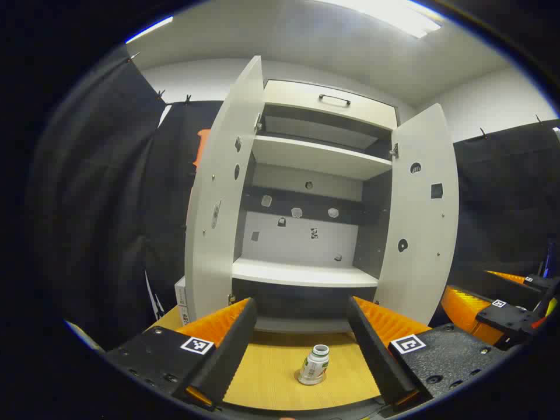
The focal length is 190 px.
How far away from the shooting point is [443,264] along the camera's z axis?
260mm

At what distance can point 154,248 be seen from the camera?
2.811 ft

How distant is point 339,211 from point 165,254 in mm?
956

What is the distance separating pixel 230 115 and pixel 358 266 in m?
0.745

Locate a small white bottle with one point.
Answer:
[314, 365]

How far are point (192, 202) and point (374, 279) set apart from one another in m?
0.590

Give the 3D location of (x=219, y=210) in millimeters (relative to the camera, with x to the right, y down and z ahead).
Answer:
(-116, 2, 343)

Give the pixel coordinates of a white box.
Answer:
[181, 300]

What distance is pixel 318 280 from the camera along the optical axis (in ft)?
1.675

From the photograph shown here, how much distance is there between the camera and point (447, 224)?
273 mm

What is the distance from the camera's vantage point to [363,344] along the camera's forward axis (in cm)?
7.8

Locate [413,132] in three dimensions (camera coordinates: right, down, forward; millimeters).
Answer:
(394, -276, 411)

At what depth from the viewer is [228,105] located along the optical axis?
0.267 m

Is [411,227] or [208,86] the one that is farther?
[208,86]

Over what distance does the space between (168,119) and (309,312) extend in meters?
1.467

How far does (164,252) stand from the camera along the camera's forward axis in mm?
878

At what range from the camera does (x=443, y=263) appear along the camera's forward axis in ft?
0.858

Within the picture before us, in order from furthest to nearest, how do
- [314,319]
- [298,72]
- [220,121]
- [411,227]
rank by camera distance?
[298,72] > [314,319] > [411,227] > [220,121]

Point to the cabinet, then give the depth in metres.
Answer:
(310, 274), 0.573 metres

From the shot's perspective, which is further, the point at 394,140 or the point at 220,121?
the point at 394,140
